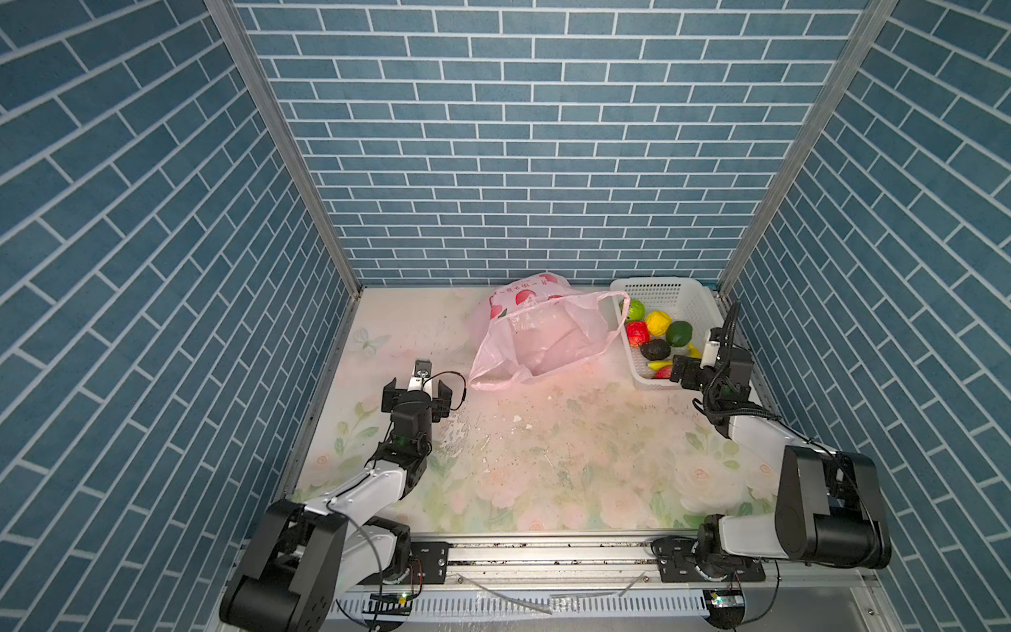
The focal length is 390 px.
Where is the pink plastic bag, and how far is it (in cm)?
(537, 326), 113.3 cm
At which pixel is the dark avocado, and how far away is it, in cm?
(655, 349), 102.0 cm
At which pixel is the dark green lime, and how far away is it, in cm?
(679, 333), 106.8 cm
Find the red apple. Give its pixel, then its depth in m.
(637, 333), 1.038 m
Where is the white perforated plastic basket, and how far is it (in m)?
(685, 299), 1.161 m
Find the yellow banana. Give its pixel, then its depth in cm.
(651, 365), 101.7 cm
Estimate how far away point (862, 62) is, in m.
0.77
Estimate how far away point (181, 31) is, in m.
0.64
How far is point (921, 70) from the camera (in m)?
0.66
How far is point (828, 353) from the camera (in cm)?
84.9
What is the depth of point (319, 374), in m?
1.09
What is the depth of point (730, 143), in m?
0.93
